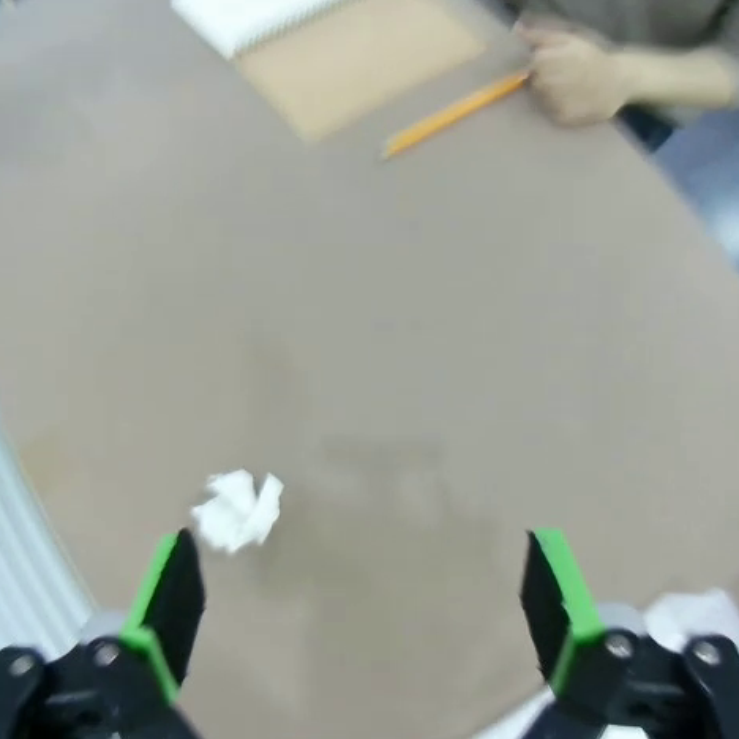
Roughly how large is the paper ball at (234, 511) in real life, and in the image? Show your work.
Actual size ≈ 5.8 cm
Opposite edges: (228, 553), (242, 469)
Apparent size = sqrt((242 - 228)^2 + (553 - 469)^2) = 85 px
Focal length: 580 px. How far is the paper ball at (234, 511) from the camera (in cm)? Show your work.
Distance from the camera = focal length * actual size / apparent size = 580 * 5.8 / 85 = 39.6 cm
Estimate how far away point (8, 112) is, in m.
0.462
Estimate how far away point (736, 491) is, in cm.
39.8
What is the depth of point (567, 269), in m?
0.431
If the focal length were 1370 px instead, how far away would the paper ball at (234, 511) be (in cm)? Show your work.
Distance from the camera = focal length * actual size / apparent size = 1370 * 5.8 / 85 = 93.5 cm
